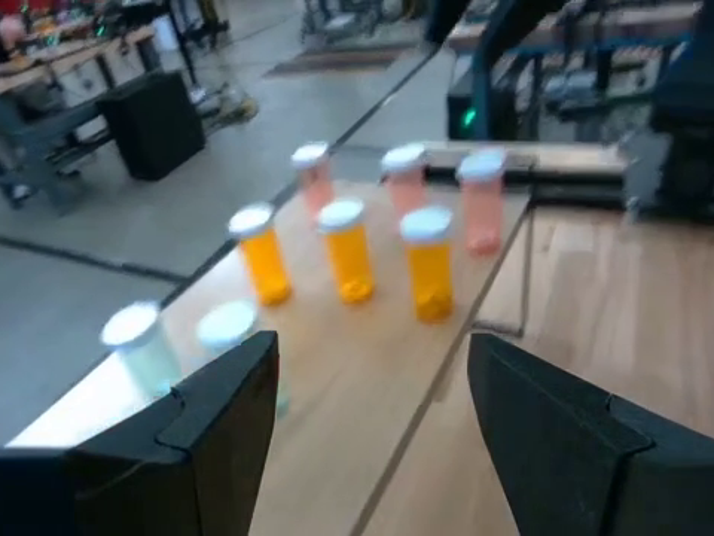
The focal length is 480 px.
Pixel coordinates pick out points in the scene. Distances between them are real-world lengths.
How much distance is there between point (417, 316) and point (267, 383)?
203 millimetres

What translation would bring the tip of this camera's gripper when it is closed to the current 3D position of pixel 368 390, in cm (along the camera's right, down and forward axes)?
(-0.1, 4.3, 13.7)

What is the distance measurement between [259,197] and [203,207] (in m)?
0.339

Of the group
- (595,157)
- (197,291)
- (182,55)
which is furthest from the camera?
(182,55)

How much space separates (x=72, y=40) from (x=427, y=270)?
4037 mm

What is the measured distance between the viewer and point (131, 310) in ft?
0.757

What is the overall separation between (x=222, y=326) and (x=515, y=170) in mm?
569

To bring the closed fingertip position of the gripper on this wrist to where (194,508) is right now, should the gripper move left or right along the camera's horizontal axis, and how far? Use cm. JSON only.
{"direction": "left", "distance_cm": 2.6}

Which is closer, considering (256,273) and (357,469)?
(357,469)

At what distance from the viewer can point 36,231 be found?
2.899 metres

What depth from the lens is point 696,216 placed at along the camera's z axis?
539 mm

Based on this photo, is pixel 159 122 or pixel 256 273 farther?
pixel 159 122

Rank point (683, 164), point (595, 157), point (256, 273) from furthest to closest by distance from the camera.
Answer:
point (595, 157) → point (683, 164) → point (256, 273)

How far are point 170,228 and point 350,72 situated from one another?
262.8cm

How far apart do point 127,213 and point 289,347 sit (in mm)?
2953

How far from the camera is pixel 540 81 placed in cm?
243.3

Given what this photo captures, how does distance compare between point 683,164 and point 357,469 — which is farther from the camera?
point 683,164

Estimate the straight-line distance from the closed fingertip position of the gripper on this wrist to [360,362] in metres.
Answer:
0.157

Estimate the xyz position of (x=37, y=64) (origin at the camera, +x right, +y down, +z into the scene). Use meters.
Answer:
(-1.992, -1.267, 2.912)

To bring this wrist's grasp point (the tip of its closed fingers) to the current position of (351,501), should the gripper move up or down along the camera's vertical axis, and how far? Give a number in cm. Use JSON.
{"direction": "down", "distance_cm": 7.8}

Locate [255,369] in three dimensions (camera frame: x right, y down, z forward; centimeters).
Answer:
(-1.8, 1.8, 8.3)

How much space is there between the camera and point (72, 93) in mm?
3388

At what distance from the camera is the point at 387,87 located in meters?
3.978

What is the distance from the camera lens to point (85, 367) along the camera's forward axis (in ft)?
5.891

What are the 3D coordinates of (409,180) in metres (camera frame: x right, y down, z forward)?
(0.037, -0.061, 0.341)

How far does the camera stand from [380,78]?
4203 mm

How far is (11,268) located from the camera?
8.371 feet
